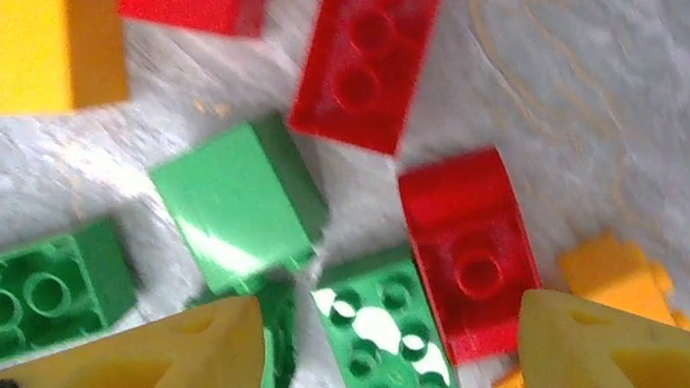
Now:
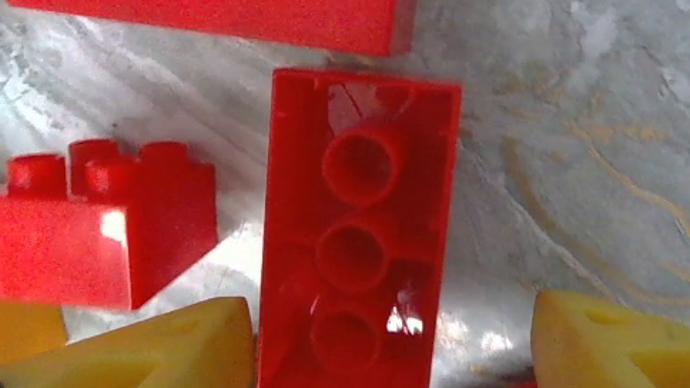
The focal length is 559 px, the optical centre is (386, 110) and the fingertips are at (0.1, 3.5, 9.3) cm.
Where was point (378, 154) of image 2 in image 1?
out of view
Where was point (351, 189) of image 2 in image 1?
out of view
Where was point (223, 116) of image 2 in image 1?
out of view
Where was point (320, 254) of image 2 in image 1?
[353, 28]
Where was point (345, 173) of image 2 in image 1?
out of view
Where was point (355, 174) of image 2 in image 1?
out of view
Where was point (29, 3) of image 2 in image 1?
out of view
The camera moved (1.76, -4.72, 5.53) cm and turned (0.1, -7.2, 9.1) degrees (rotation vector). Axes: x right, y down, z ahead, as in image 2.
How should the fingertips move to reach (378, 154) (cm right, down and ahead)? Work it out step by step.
Same point in image 1: out of view, so can't triangulate
Depth by eye ≈ 10.2 cm
Right of the camera = (x - centre x) × depth / focal length = (378 - 386) × 10.2 / 559 = -0.1 cm
Down from the camera = (y - centre y) × depth / focal length = (154 - 110) × 10.2 / 559 = 0.8 cm
From the fingertips = (right, down, depth) - fingertips = (-0.1, 0.8, 10.2) - (0.1, 3.5, 9.3) = (-0.2, -2.7, 0.9) cm
Between the fingers? no
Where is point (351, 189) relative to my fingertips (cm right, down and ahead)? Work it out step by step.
Same point in image 1: out of view, so can't triangulate
Depth by eye ≈ 9.7 cm
Right of the camera = (x - centre x) × depth / focal length = (351 - 386) × 9.7 / 559 = -0.6 cm
Down from the camera = (y - centre y) × depth / focal length = (189 - 110) × 9.7 / 559 = 1.4 cm
From the fingertips = (right, down, depth) - fingertips = (-0.6, 1.4, 9.7) - (0.1, 3.5, 9.3) = (-0.7, -2.1, 0.4) cm
Between the fingers? no
